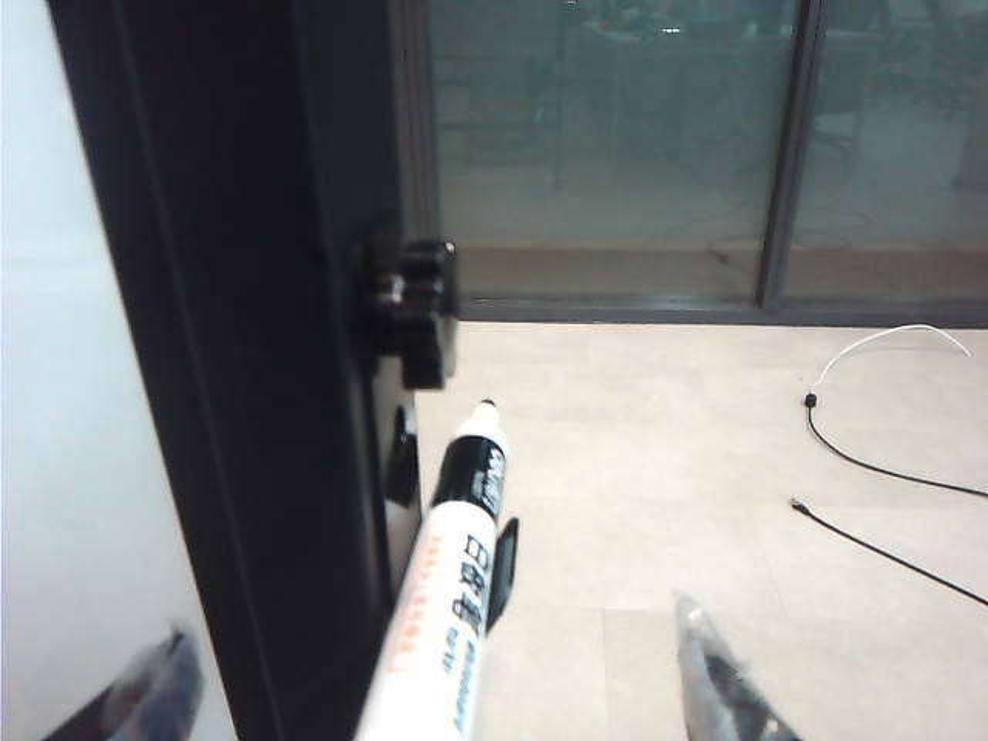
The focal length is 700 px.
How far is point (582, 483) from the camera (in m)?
1.48
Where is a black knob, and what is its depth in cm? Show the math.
Pixel: (420, 297)
Opposite edges: (418, 241), (418, 388)
Span in pixels = 388 - 241 = 147 px
Physical span ~ 2.1 cm
Depth = focal length * physical span / span in pixels = 700 * 2.1 / 147 = 10.0 cm
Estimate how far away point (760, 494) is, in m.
1.45
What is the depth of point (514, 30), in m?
1.78
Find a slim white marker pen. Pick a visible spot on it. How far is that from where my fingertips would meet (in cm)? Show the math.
Where the fingertips would meet: at (437, 641), depth ~ 9.6 cm
Slim white marker pen: at (423, 686), depth ~ 9.7 cm
Ahead = object depth - fingertip depth = 9.7 - 9.6 = 0.1 cm
Right of the fingertips ~ -0.2 cm
Down from the fingertips ~ 0.6 cm
Straight-line distance = sqrt(ahead**2 + right**2 + down**2) = sqrt(0.1**2 + (-0.2)**2 + 0.6**2) = 0.6 cm
